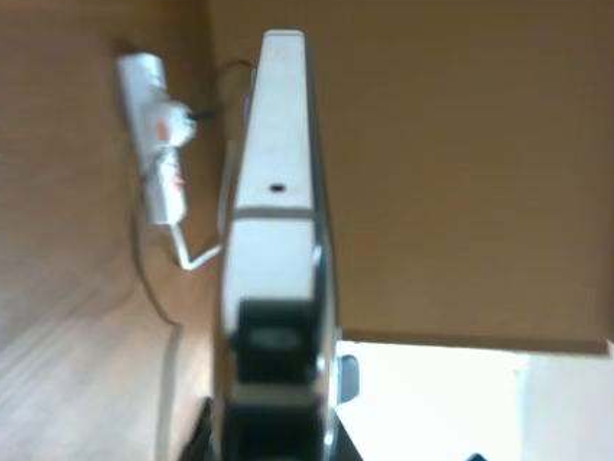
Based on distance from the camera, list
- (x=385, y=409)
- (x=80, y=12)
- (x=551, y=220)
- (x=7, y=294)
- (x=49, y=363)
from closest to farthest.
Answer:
(x=7, y=294)
(x=49, y=363)
(x=80, y=12)
(x=551, y=220)
(x=385, y=409)

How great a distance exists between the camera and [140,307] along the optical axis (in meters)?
0.553

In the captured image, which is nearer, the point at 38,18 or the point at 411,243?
the point at 38,18

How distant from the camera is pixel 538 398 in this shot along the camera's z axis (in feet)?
9.771

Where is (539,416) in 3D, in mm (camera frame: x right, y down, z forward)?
(1475, 1186, 3006)

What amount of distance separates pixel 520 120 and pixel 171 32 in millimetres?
625

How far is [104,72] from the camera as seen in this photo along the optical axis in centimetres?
49.4

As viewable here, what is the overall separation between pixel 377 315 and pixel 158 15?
73.3 centimetres

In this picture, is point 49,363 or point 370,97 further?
point 370,97

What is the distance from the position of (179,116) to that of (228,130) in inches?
16.61

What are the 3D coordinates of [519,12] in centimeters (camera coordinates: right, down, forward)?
(36.3, -37.3, 82.2)

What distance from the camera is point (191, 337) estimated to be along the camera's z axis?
28.15 inches

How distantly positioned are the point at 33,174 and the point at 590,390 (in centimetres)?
335.8

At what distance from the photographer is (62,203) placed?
41.2 cm

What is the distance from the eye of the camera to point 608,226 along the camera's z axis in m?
0.908

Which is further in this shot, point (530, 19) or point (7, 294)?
point (530, 19)

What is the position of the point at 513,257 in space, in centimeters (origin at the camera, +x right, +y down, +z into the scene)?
(41.4, 5.6, 95.8)

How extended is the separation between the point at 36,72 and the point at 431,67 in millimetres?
679

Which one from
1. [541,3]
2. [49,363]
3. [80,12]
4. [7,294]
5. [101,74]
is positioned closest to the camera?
[7,294]

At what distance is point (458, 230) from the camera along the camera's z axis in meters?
0.955

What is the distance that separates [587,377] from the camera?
2889 millimetres

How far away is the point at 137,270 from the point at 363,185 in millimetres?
530

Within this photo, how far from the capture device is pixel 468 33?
2.759ft
